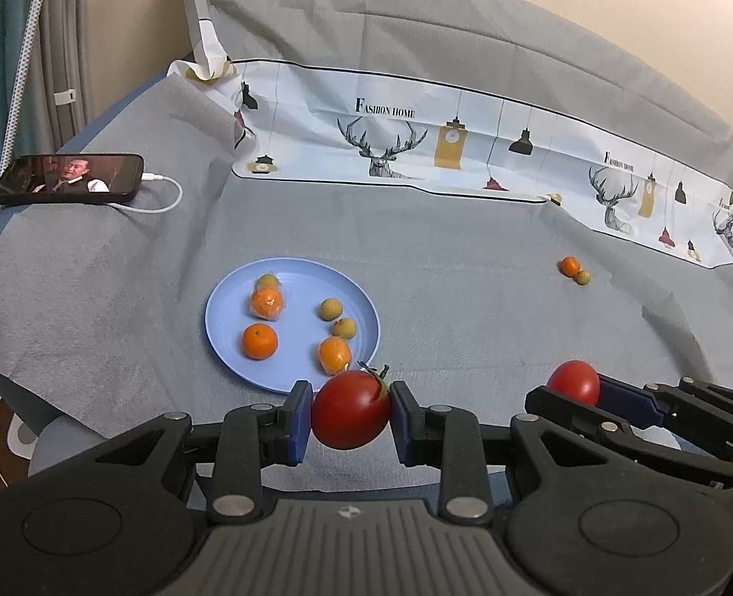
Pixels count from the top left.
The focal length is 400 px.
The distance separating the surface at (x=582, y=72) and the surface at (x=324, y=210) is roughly 0.685 m.
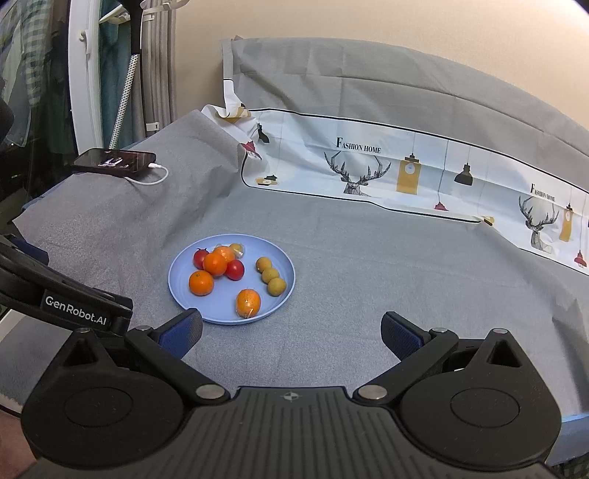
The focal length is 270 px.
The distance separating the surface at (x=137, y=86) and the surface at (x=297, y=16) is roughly 0.602 m.
